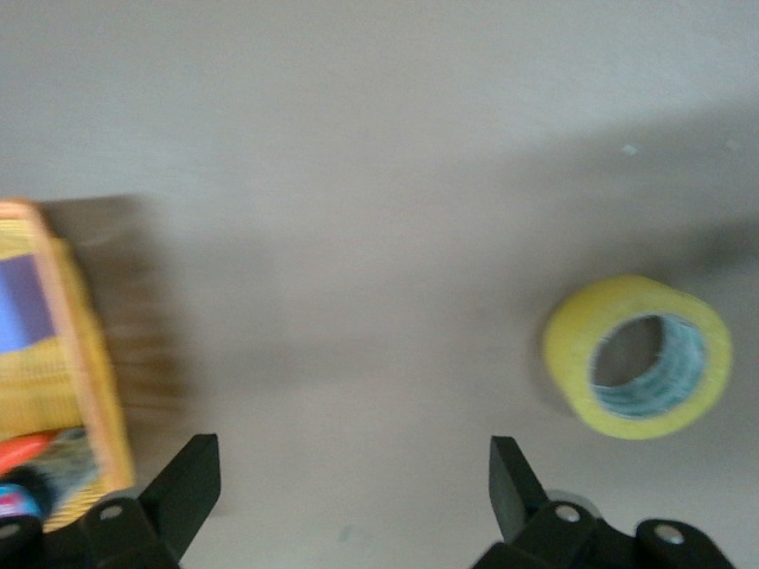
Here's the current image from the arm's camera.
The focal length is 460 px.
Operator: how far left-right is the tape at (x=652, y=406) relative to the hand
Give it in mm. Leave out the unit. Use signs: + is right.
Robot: 204
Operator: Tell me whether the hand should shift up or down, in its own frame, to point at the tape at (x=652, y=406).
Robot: down
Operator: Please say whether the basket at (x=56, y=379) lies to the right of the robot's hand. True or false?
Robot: False.
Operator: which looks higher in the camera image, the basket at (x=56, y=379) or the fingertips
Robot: The basket at (x=56, y=379).
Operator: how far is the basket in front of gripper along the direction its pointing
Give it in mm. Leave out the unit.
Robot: 208
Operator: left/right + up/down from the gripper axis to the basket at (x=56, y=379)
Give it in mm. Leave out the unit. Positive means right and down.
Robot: -259, 30
